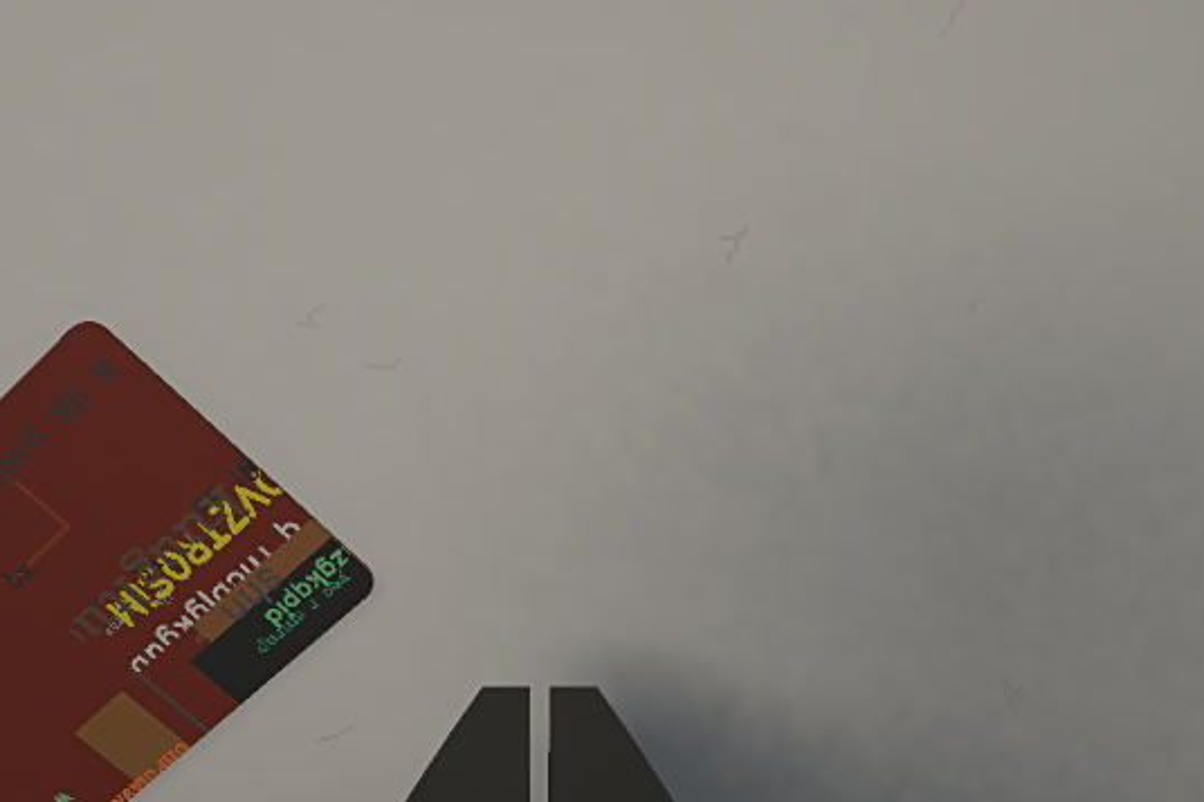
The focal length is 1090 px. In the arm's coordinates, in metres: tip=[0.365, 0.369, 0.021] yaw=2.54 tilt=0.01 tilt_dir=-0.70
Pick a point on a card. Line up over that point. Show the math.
Card: pixel (46, 618)
Where the gripper would land: (541, 629)
Error right in the picture: about -0.070 m
Error up in the picture: about 0.002 m
Picture right, in the arm's axes = (cos(yaw), sin(yaw)) = (cos(2.54), sin(2.54)) = (-0.824, 0.566)
Picture up, in the arm's axes = (-sin(yaw), cos(yaw)) = (-0.566, -0.824)
Move = error right * picture right + error up * picture up = -0.070 * (-0.824, 0.566) + 0.002 * (-0.566, -0.824) = (0.057, -0.041) m
Goal = tip + move = (0.365, 0.369) + (0.057, -0.041) = (0.422, 0.328) m
Distance to move = sqrt(0.057^2 + (-0.041)^2) = 0.070 m
Lined up to begin with (within 0.02 m)? 0.070 >= 0.02, so no
